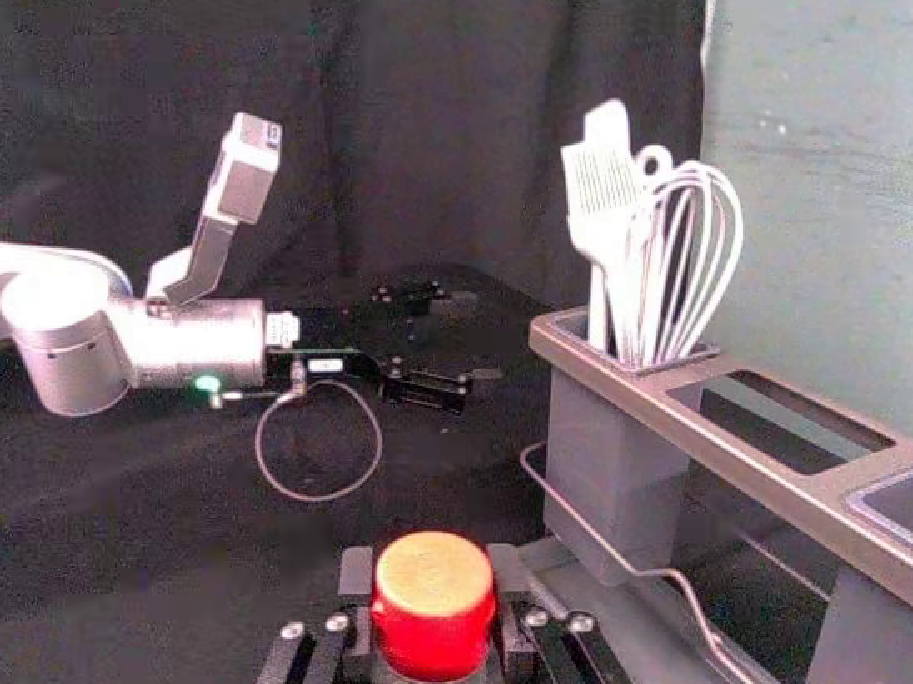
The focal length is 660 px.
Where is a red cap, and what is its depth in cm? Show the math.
Pixel: (434, 603)
Opposite edges: (372, 606), (495, 606)
Apparent size = 495 - 372 = 123 px
True size ≈ 2.6 cm
Depth = focal length × true size / apparent size = 660 × 2.6 / 123 = 14.0 cm
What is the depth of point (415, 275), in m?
0.873
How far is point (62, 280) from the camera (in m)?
0.393
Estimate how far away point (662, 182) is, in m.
0.266
